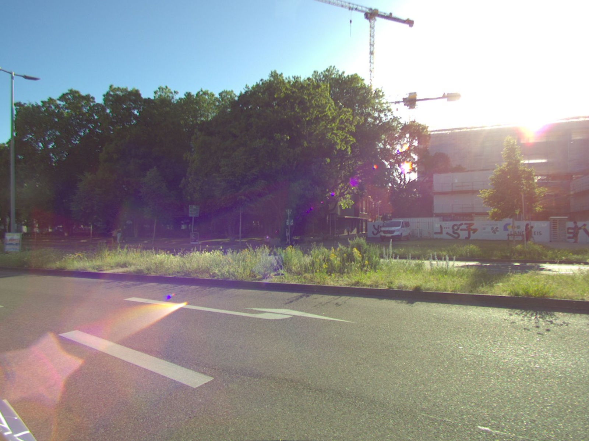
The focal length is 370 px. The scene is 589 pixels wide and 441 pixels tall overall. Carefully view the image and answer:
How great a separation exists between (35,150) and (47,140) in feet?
8.14

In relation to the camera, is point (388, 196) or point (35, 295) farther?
point (388, 196)

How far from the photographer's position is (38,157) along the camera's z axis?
1708 inches

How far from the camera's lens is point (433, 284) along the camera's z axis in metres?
7.25

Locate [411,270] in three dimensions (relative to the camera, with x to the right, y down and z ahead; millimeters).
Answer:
(3246, 1351, 10345)

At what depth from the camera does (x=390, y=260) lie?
1076cm

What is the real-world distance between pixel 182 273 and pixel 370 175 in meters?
40.6

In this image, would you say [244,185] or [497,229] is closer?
[244,185]

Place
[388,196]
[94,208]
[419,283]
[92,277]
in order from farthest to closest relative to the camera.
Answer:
[388,196] → [94,208] → [92,277] → [419,283]

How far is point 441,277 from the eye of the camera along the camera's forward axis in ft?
27.6

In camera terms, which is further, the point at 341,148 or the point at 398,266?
the point at 341,148

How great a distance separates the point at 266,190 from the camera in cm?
3477

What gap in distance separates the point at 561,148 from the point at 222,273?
78519mm

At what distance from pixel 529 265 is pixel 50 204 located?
181 feet

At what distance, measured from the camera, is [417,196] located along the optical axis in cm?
5307

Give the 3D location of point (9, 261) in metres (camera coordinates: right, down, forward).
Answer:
(-11.00, 1.56, 13.83)

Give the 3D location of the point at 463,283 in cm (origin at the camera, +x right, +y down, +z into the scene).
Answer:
(359, 131, 793)

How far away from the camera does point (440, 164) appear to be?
60989 millimetres

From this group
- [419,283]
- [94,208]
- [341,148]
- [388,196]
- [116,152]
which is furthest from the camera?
[388,196]

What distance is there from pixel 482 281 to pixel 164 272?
309 inches

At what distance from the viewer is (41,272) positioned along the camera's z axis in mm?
12034

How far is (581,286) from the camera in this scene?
7.31 m

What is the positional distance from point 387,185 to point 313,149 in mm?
19838
